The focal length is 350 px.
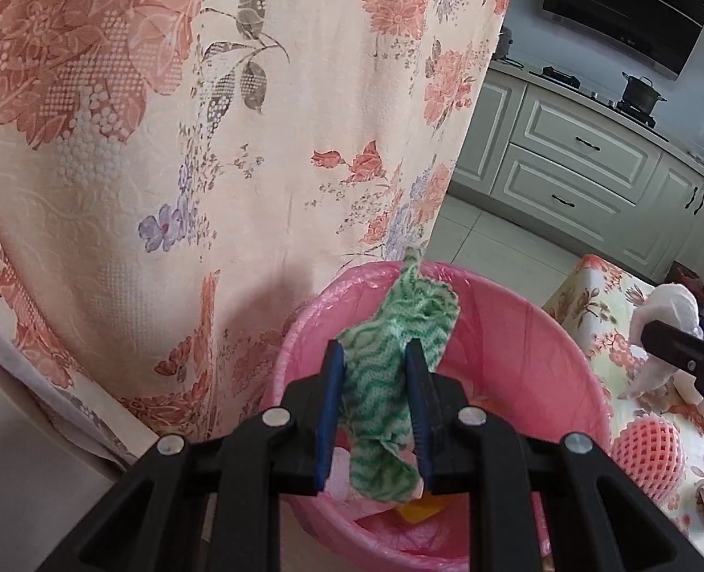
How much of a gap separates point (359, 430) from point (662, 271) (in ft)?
6.754

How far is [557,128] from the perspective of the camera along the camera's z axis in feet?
4.354

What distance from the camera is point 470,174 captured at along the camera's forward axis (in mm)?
1713

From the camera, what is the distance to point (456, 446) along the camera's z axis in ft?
0.238

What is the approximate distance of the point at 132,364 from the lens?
0.145 metres

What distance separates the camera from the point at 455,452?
0.232 feet

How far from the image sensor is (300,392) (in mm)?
93

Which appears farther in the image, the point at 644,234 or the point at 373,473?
the point at 644,234

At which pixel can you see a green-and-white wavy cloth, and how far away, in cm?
[394,363], 11.8 cm

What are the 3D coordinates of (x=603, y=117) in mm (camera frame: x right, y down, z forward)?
(1142, -759, 1164)

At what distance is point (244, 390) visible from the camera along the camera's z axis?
315 millimetres

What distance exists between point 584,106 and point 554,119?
170 millimetres

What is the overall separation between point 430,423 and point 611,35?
225.3 centimetres

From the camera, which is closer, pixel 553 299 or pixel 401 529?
pixel 401 529

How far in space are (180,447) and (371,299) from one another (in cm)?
22.8

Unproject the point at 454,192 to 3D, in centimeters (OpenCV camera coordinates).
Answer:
(56.2, -51.1, 182.9)

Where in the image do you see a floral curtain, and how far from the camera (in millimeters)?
(177, 90), 105 millimeters

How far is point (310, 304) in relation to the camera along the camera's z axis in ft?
0.801

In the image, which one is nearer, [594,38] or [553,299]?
[553,299]

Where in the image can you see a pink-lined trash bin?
(536, 346)
